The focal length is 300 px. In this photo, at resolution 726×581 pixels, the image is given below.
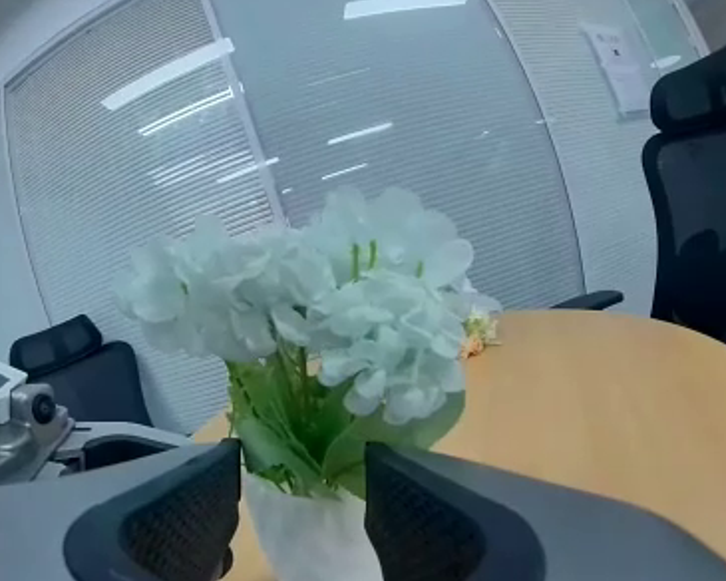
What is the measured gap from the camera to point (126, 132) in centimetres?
80.0

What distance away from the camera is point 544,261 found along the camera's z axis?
44.09 inches

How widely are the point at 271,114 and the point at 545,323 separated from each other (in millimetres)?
1001

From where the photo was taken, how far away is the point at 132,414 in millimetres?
782

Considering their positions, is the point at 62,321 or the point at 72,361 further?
the point at 62,321

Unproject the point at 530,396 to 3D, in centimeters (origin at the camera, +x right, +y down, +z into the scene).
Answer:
(25.9, 15.8, 43.4)

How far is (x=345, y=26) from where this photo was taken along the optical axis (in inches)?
35.06

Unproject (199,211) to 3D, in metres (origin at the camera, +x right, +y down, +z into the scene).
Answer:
(-0.538, -0.270, 0.888)

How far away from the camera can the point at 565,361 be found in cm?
49.0

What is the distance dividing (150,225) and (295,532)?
1.079 metres

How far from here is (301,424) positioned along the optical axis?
105mm

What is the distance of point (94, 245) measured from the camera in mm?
826

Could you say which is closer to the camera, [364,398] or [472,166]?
[364,398]

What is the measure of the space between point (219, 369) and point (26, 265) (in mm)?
967

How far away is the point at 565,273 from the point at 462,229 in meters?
0.499

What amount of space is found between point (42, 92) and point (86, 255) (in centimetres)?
82.2

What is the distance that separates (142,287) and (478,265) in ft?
3.628

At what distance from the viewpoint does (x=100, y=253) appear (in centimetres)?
83.5

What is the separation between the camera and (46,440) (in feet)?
0.324

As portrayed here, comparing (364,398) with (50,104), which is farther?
(50,104)

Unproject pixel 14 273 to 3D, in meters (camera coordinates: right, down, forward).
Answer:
(-1.450, -0.078, 0.745)
